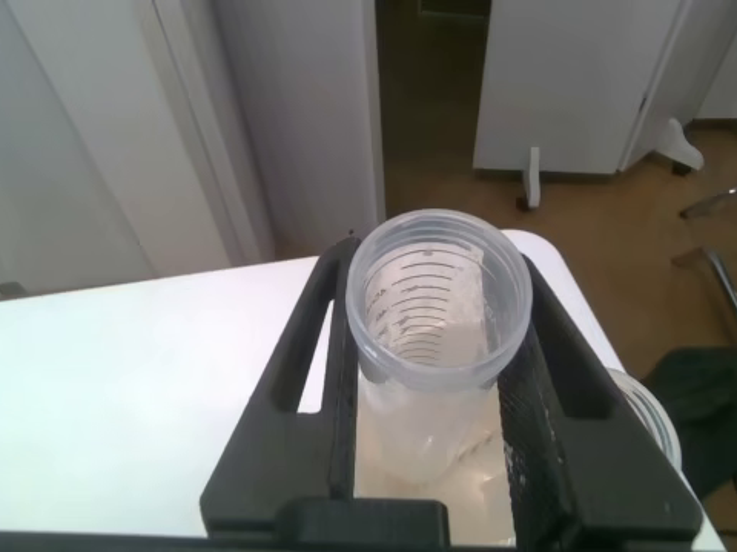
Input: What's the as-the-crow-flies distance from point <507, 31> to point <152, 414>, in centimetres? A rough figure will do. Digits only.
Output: 113
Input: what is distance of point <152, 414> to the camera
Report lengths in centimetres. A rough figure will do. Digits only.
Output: 24
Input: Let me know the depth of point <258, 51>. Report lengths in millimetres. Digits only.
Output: 858
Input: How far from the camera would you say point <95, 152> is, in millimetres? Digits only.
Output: 994
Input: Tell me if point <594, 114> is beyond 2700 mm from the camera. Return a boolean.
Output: false
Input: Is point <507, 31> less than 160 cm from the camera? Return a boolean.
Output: true
